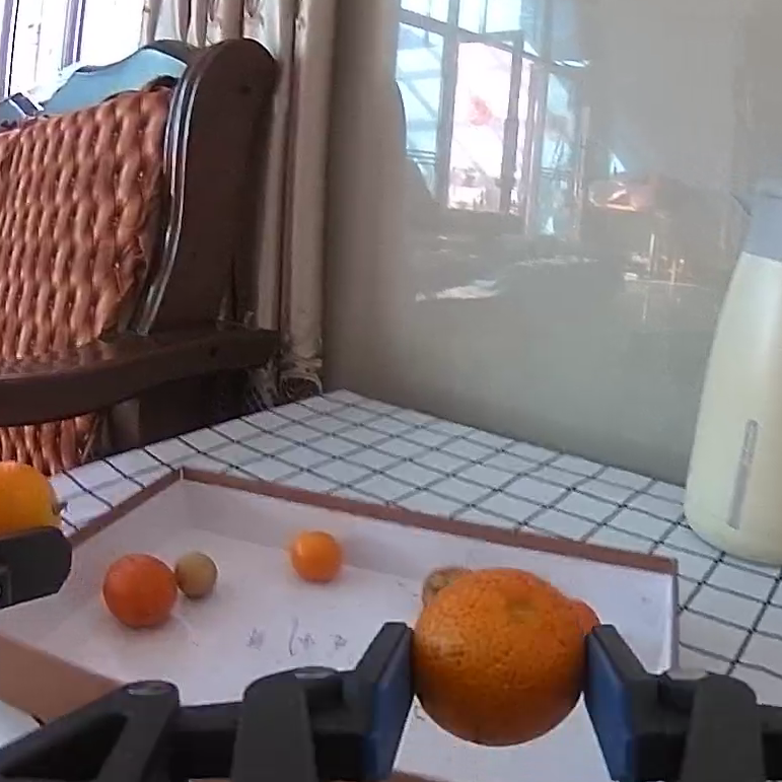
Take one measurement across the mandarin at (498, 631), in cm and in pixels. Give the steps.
Actual span ≈ 3.3 cm
Edges: (498, 569), (498, 744)
Apparent span = 744 − 569 = 175 px
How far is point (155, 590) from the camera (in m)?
0.378
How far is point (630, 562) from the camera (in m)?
0.435
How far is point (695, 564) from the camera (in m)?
0.529
